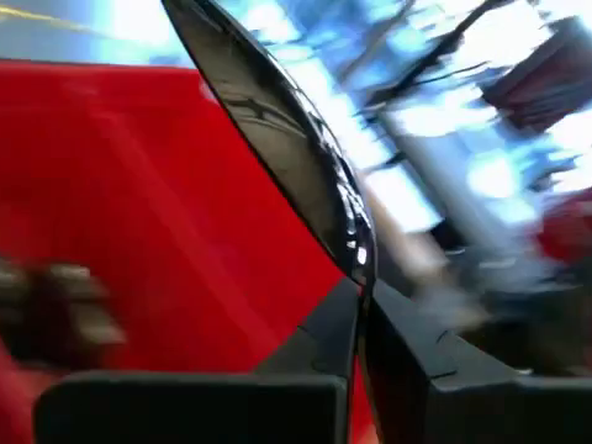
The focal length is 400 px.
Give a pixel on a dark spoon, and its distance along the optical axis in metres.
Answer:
[284, 137], 0.095 metres

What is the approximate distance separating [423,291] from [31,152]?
430 millimetres

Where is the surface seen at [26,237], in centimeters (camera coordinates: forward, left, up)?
(23.6, 15.7, -0.9)

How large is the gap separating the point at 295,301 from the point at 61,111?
18.3 centimetres

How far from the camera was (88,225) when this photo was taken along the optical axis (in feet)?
0.77

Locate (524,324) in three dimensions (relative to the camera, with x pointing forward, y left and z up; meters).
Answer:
(0.431, -0.255, -0.115)

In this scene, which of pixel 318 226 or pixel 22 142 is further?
pixel 22 142

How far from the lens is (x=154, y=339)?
223 mm

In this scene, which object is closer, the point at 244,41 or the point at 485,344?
the point at 244,41

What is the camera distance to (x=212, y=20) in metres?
0.10

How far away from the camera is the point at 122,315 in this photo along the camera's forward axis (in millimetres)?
230

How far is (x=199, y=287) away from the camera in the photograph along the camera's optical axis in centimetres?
21.4

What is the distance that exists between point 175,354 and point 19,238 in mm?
113

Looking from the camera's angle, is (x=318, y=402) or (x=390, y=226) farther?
(x=390, y=226)

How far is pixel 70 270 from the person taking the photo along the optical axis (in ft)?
0.72

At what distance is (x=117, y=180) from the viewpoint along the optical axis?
22.7cm

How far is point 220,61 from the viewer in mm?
105

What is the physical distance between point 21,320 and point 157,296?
65 mm
